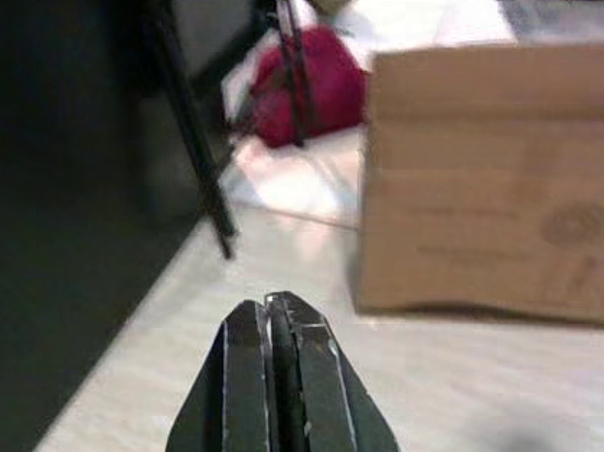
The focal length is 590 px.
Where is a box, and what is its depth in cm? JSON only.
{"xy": [508, 183], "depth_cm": 77.5}
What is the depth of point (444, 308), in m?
0.989
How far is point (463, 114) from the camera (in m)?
0.896
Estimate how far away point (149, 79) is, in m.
0.930
